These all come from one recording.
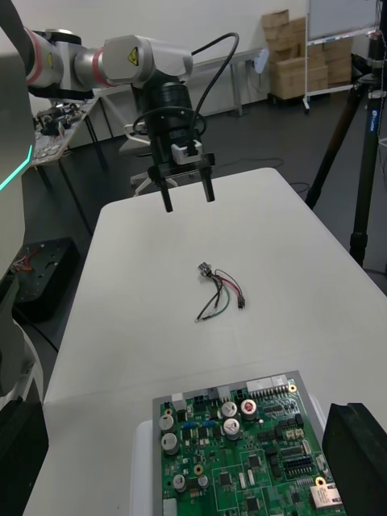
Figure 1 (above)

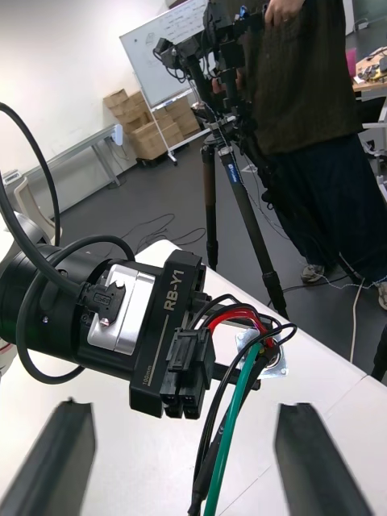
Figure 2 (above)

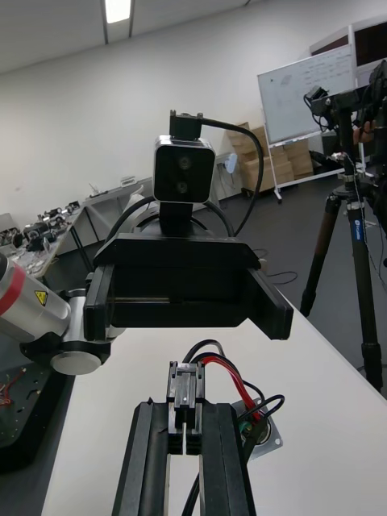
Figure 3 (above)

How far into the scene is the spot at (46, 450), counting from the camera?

169 cm

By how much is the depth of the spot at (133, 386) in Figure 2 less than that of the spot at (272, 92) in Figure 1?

459 cm

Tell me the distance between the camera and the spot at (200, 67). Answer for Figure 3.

464 cm

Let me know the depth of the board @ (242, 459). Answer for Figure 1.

33 cm

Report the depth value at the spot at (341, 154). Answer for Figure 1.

306 cm

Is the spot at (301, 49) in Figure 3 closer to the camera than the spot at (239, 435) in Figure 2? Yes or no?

no

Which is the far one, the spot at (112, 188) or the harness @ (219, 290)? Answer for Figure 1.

the spot at (112, 188)

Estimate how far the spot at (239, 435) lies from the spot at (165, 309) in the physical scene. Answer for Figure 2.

44 cm

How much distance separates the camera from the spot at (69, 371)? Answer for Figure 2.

87 cm

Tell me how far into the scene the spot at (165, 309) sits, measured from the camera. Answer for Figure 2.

21 cm

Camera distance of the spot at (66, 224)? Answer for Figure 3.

369 cm

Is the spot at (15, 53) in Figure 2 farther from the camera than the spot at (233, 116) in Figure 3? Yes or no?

no

